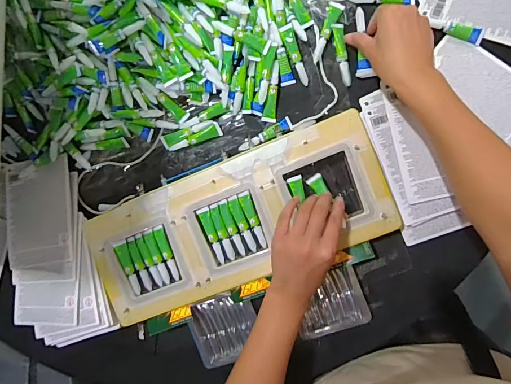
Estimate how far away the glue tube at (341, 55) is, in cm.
48.6
